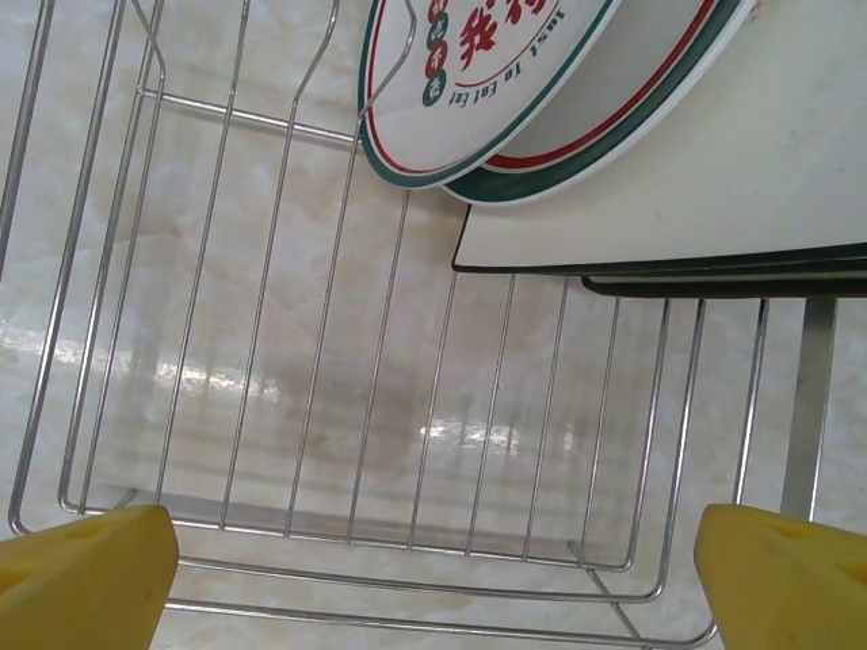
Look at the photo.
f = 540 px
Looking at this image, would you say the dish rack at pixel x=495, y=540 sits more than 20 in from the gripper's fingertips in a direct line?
No
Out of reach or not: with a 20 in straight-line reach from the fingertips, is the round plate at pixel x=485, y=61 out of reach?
No
